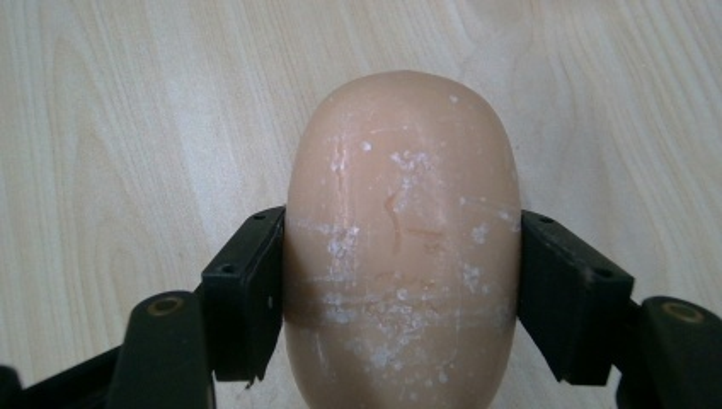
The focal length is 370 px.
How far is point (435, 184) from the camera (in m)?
0.074
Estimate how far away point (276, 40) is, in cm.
15.2
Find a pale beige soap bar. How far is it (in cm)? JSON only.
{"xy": [404, 213], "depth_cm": 7.3}
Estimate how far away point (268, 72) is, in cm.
15.1
